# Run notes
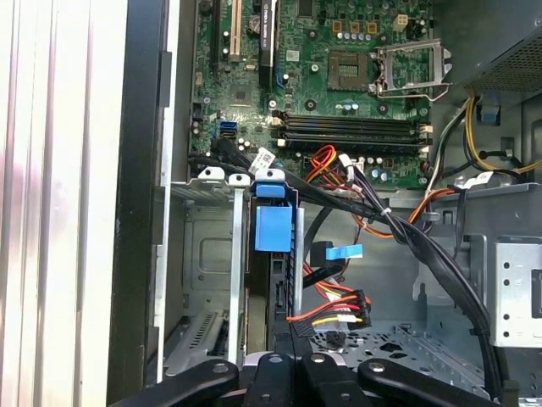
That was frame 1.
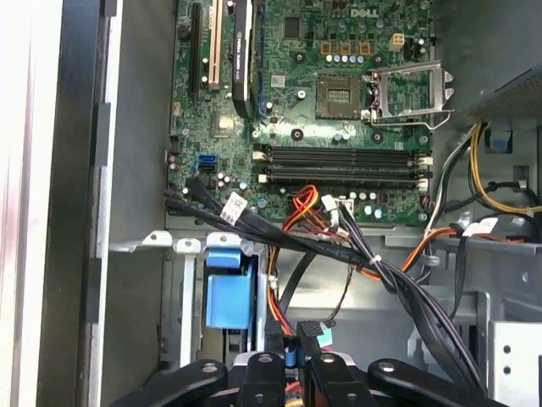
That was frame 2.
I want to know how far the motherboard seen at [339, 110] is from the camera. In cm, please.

31.5

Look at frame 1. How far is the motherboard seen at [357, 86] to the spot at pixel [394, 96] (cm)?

4.1

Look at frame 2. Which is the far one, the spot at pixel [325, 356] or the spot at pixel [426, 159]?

spot at pixel [426, 159]

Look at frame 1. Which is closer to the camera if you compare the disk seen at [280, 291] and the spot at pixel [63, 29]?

disk seen at [280, 291]

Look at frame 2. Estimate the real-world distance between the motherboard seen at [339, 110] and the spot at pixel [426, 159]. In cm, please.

9.0

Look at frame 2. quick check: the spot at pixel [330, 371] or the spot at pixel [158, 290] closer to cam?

spot at pixel [330, 371]

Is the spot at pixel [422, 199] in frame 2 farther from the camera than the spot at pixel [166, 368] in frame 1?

yep

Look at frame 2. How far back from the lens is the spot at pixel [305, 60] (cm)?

32.0

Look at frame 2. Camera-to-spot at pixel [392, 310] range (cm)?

32.2

